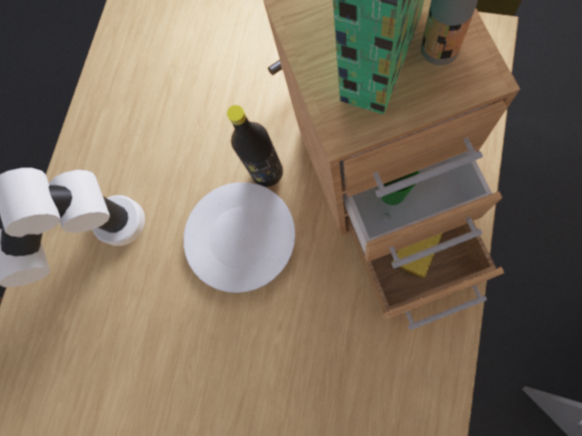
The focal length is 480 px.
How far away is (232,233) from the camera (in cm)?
108.5

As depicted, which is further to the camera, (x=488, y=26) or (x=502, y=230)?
(x=502, y=230)

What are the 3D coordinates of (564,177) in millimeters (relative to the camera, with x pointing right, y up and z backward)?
(1005, 149, -1681)

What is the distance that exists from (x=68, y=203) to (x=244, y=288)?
37.9 cm

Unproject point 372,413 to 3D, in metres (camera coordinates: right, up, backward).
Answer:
(0.166, -0.399, -0.957)

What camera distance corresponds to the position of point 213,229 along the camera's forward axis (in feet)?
3.588

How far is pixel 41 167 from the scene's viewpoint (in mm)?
1973

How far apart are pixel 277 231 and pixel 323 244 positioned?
0.106 meters

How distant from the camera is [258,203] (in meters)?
1.089

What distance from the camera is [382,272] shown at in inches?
39.63

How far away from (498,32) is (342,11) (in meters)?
0.854

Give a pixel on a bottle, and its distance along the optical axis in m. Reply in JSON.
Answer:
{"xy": [255, 148], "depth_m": 0.910}

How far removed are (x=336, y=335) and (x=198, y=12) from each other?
88.2 cm

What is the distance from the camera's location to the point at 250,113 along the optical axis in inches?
45.51

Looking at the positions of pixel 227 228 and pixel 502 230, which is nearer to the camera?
pixel 227 228

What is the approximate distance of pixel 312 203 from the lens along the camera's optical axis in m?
1.081

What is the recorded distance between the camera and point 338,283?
1.029 metres

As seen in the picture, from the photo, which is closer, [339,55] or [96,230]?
[339,55]

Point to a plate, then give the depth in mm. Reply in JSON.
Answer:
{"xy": [239, 237], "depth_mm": 1080}
